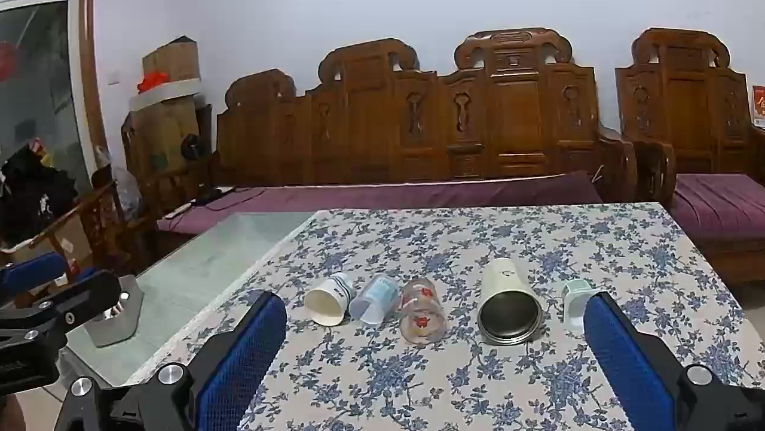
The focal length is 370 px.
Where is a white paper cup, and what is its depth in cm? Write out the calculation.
Location: (328, 300)
Opposite edges: (320, 283), (343, 320)
Size in pixels = √((343 − 320)² + (320 − 283)²) = 44 px
Actual size ≈ 6.9 cm
Depth = focal length × actual size / size in pixels = 370 × 6.9 / 44 = 58.0 cm
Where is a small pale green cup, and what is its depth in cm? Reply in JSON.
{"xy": [574, 301], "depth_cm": 49.3}
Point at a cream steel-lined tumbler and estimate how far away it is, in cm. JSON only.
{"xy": [506, 298], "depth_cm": 49.2}
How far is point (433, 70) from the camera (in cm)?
164.6
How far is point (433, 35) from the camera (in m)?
1.595
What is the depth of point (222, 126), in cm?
197.5
